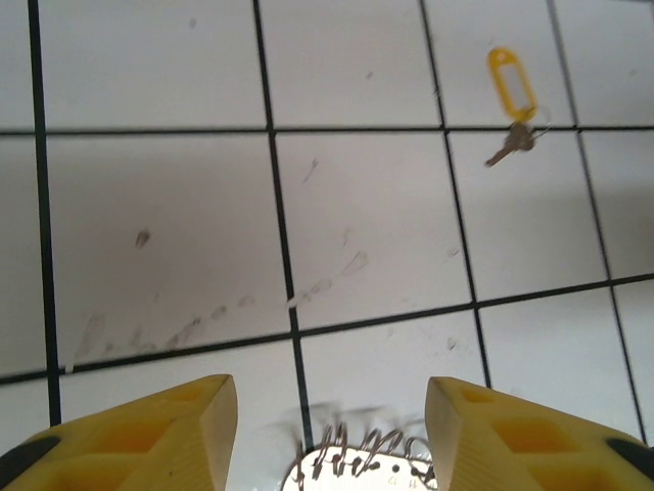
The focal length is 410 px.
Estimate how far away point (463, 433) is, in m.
0.07
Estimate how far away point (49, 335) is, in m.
0.16
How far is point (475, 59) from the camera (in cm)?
24.3
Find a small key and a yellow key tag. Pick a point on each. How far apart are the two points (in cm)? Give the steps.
Small key: at (521, 140), depth ≈ 24.3 cm
Yellow key tag: at (518, 101), depth ≈ 24.8 cm
Gap across the image ≈ 2.5 cm
Depth gap = 24.8 − 24.3 = 0.5 cm
Total distance = √(gap across the image² + depth gap²) = √(2.5² + 0.5²) = 2.5 cm
